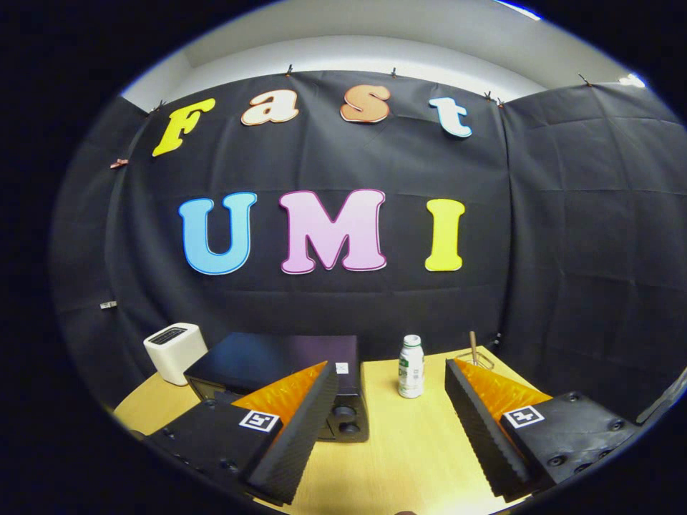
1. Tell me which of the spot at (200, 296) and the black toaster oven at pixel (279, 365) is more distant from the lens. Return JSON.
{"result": "spot at (200, 296)"}
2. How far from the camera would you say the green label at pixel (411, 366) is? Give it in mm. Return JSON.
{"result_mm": 445}
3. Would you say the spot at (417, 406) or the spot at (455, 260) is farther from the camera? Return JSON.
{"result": "spot at (455, 260)"}
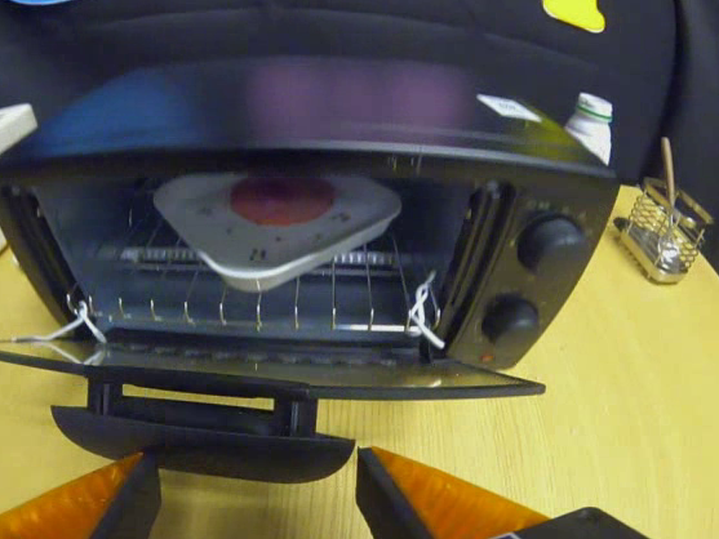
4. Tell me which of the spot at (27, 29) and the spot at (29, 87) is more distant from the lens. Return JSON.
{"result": "spot at (29, 87)"}
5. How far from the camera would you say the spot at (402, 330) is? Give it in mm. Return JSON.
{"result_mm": 259}
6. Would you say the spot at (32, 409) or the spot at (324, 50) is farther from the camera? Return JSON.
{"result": "spot at (324, 50)"}
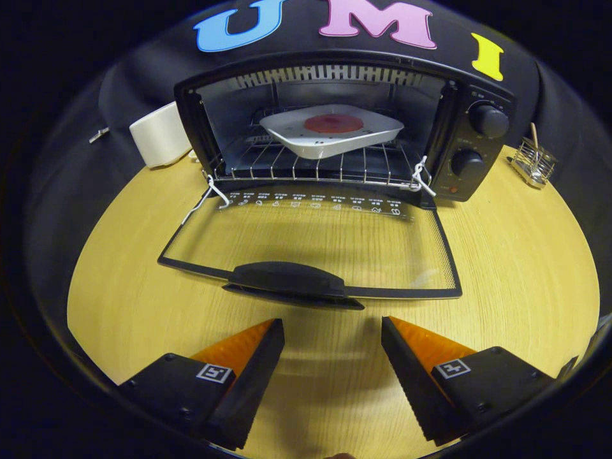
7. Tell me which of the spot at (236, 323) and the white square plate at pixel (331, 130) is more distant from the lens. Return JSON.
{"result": "white square plate at pixel (331, 130)"}
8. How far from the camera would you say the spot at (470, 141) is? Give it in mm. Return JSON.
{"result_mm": 138}
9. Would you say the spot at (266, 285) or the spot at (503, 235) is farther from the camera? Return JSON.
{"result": "spot at (503, 235)"}
